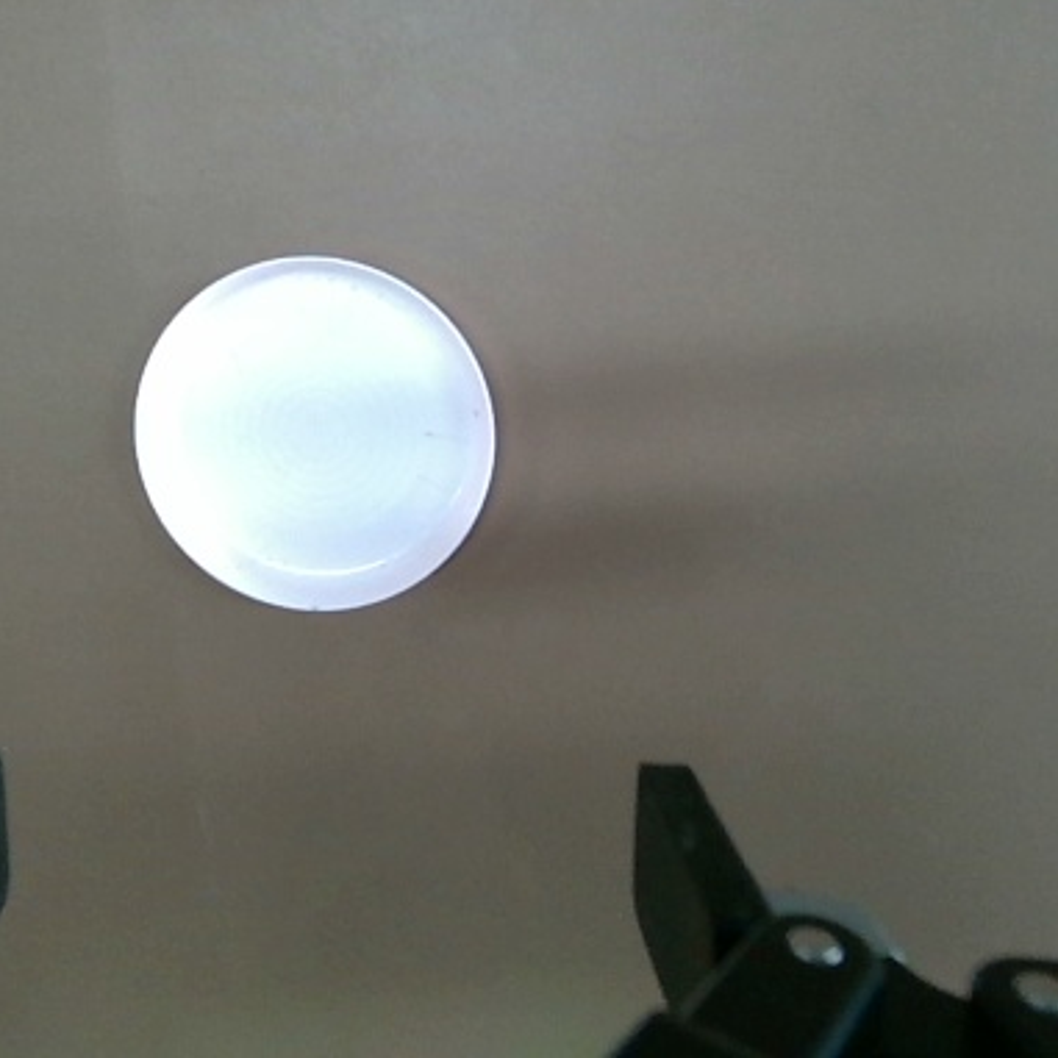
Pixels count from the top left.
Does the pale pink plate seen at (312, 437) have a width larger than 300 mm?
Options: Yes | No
No
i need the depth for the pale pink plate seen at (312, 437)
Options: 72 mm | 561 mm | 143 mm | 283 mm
561 mm
